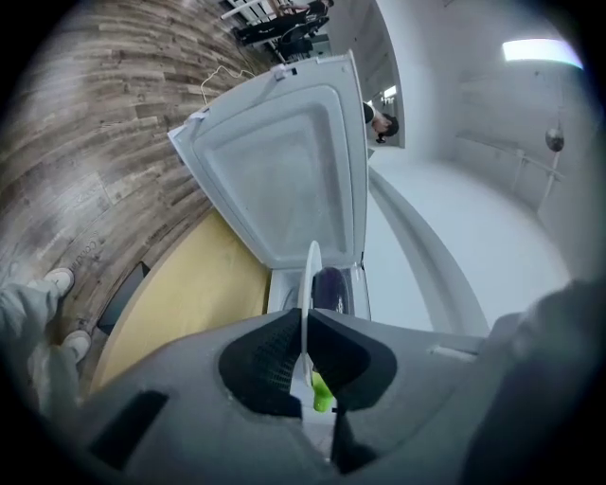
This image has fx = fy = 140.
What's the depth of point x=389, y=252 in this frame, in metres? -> 0.847
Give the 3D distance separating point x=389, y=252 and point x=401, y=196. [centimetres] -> 55.1
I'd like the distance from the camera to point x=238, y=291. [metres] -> 0.268
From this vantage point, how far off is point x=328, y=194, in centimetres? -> 20.0
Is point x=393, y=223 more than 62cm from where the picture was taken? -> Yes.
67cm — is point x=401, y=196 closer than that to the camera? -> No.
